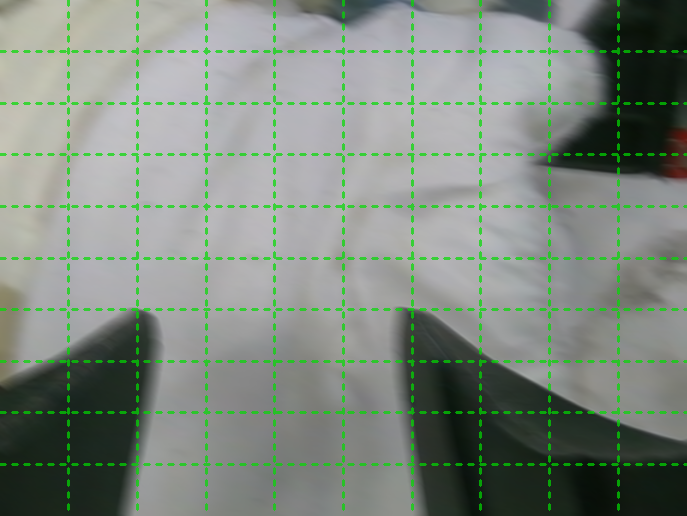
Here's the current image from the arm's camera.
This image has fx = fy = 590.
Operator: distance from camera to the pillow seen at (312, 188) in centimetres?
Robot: Roughly 21.1 cm.
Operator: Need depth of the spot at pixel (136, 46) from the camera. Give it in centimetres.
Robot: Roughly 22.6 cm.
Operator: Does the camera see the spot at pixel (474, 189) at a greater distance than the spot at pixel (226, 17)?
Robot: No.
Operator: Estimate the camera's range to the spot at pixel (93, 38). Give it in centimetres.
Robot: Roughly 22.6 cm.
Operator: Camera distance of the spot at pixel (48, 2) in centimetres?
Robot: Roughly 23.0 cm.
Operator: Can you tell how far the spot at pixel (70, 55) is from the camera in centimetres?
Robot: Roughly 22.4 cm.
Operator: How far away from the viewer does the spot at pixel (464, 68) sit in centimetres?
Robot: Roughly 21.0 cm.
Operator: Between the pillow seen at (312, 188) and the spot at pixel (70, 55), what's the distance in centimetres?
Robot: Roughly 11.2 cm.
